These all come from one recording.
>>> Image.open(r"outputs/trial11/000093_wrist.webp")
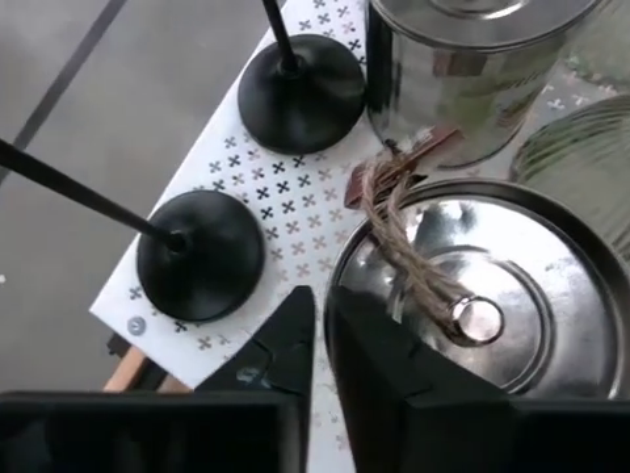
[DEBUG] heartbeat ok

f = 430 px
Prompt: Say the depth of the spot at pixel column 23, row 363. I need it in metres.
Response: 1.22

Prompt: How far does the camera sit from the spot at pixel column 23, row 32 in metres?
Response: 1.60

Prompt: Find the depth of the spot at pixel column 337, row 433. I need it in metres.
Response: 0.20

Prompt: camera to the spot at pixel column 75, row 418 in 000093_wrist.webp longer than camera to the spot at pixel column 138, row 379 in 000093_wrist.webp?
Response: No

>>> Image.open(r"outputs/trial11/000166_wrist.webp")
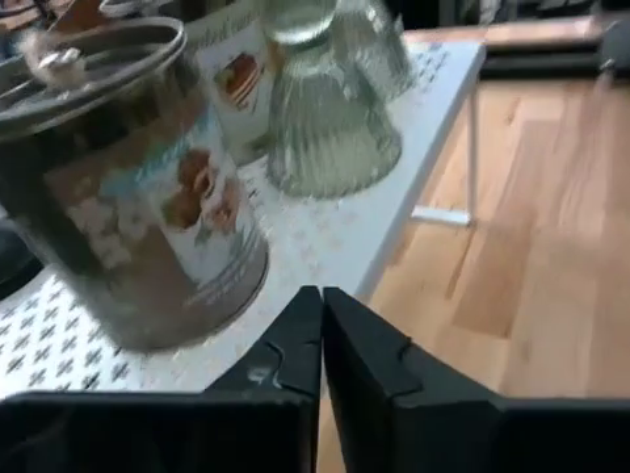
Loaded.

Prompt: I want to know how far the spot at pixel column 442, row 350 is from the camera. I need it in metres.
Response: 0.32

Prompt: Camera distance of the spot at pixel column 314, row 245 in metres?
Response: 0.19

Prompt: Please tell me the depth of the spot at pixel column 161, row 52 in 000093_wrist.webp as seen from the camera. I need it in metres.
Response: 1.48

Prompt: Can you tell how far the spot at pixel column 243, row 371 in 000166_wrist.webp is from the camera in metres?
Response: 0.06

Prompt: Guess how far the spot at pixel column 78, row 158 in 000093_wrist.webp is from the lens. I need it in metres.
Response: 1.42

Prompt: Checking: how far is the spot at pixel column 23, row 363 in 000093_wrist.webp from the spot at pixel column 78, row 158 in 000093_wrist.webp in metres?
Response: 0.69

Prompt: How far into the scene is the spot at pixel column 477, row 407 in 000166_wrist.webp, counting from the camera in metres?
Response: 0.04

